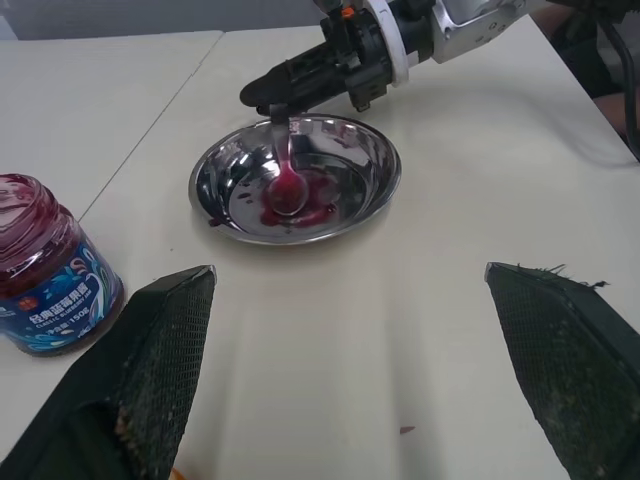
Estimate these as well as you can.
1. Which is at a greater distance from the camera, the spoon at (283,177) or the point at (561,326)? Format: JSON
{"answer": "spoon at (283,177)"}
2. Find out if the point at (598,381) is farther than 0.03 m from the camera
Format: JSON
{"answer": true}
